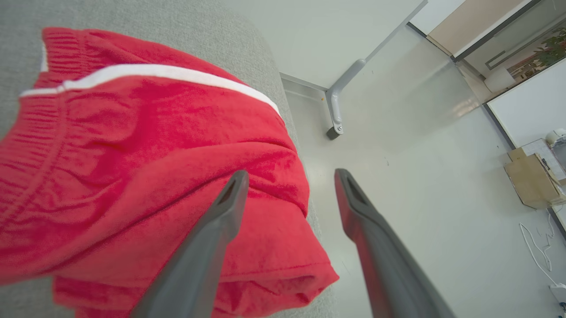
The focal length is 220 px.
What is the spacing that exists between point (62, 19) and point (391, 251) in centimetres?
24.6

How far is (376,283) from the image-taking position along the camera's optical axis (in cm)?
6.3

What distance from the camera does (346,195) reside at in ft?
0.30

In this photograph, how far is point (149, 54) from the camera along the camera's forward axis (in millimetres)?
136

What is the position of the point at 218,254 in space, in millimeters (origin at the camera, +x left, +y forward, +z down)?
(22, 74, 32)

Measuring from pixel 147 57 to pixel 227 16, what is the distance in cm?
18.8

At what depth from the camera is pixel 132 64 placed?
0.405ft

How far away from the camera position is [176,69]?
0.14 meters

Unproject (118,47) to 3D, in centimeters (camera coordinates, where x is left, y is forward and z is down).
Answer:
(9.8, 12.7, -6.7)

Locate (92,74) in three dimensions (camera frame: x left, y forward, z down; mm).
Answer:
(99, 111, -44)

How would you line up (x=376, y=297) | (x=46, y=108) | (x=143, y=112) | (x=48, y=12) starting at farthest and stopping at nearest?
(x=48, y=12) → (x=143, y=112) → (x=46, y=108) → (x=376, y=297)

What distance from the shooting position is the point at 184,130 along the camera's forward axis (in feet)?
0.42

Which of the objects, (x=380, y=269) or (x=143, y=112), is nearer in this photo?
(x=380, y=269)

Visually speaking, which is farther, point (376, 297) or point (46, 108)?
point (46, 108)

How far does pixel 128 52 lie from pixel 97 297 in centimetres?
13.1

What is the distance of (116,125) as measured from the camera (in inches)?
4.31

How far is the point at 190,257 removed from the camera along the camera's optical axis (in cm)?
6.4

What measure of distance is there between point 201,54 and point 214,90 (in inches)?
3.50

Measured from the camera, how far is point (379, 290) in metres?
0.06

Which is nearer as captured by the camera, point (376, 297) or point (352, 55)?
point (376, 297)

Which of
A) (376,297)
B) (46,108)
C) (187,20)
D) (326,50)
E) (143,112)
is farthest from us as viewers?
(326,50)

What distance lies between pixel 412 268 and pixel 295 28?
704 mm
